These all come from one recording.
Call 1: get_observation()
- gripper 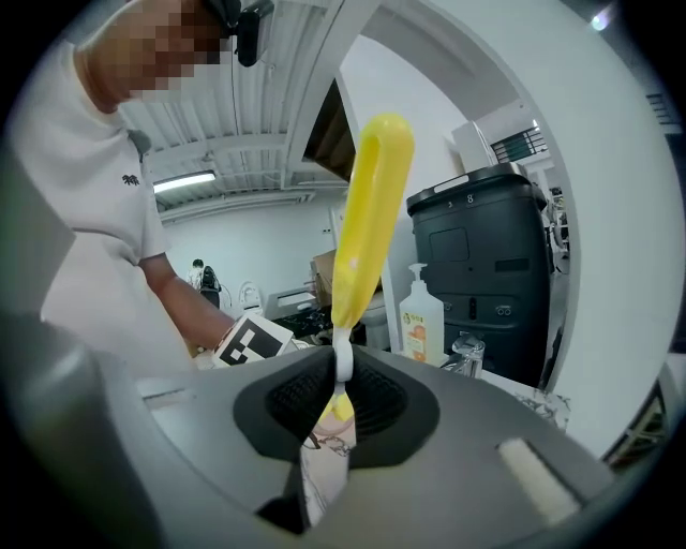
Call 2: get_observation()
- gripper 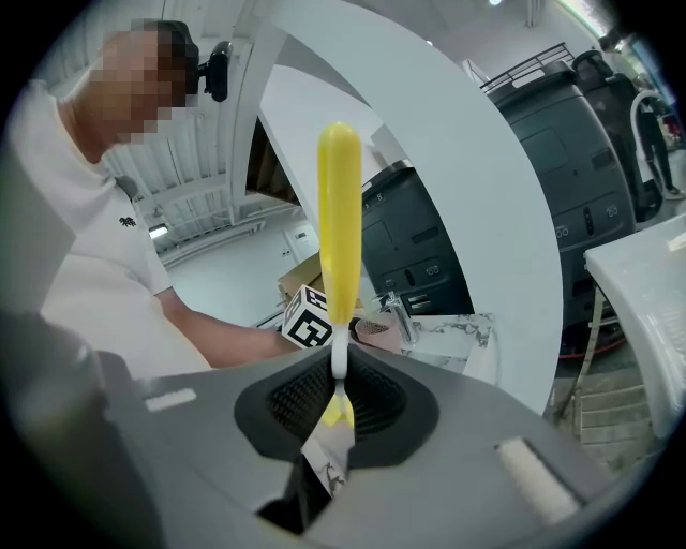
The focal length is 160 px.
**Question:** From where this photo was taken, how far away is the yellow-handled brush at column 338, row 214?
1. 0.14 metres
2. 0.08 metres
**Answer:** 2

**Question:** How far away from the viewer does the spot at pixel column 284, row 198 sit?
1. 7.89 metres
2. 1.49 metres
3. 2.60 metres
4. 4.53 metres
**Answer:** 3

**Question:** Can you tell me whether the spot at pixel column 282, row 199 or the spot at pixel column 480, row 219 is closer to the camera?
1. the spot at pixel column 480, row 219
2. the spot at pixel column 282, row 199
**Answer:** 1

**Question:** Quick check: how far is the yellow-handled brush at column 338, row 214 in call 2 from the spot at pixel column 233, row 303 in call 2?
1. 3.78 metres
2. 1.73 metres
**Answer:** 1

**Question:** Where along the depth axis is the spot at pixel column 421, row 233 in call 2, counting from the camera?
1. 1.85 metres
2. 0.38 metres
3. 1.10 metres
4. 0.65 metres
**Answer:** 4

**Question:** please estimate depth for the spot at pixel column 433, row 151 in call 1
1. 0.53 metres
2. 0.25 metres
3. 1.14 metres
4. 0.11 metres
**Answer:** 3

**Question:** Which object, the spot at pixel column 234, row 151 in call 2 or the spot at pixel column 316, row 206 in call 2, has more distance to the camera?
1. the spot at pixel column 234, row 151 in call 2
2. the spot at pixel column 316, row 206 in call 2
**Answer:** 1

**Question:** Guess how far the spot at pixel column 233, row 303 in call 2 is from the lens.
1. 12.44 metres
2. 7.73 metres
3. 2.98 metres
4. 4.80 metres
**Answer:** 3

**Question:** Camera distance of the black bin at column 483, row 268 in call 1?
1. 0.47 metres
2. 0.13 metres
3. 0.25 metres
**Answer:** 1

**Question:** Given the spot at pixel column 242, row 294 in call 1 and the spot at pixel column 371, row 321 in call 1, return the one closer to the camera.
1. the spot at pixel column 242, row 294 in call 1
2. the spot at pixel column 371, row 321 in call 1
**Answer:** 2

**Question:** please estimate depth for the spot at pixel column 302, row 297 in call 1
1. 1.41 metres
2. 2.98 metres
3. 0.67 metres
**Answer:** 1

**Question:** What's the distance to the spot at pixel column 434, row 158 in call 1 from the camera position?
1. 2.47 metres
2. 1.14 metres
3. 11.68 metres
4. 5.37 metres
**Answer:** 2

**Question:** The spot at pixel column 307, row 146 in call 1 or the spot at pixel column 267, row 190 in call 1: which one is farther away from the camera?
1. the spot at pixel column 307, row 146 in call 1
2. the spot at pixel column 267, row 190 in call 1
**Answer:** 2

